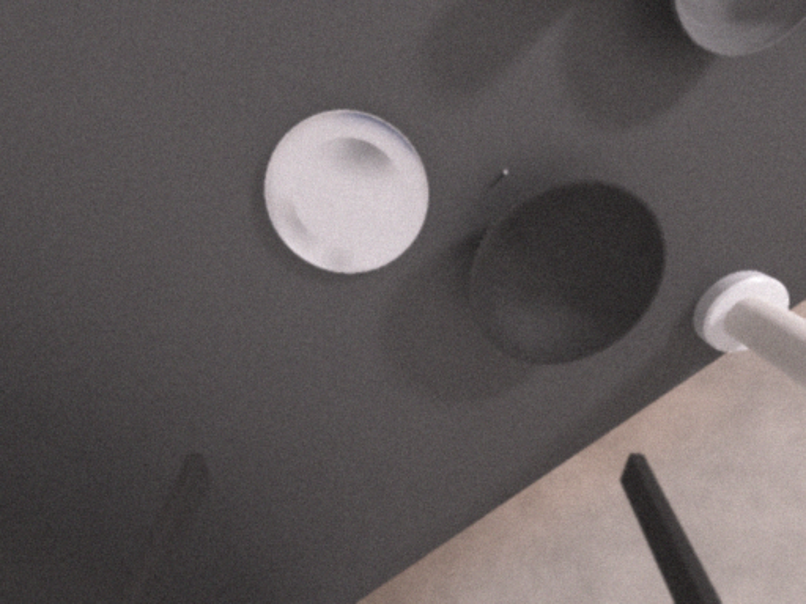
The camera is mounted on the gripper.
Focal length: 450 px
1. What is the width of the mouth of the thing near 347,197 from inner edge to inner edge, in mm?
about 142 mm
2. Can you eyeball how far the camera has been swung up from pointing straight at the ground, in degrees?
about 26°
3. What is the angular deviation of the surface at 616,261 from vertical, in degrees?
about 51°
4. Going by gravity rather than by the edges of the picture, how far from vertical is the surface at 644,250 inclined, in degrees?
about 30°
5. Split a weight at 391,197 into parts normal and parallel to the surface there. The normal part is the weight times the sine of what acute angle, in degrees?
about 90°
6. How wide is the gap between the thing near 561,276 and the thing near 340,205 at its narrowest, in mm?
about 57 mm
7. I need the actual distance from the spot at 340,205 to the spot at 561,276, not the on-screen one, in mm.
about 231 mm
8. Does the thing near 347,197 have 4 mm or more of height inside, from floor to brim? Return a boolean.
true
